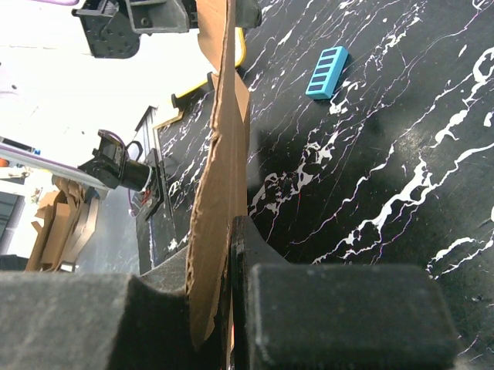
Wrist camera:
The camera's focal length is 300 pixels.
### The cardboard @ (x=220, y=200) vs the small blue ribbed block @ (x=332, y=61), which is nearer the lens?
the cardboard

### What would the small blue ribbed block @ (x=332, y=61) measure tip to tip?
approx. 6.2 centimeters

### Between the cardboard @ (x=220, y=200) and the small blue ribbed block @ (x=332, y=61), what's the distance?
approx. 29.4 centimeters

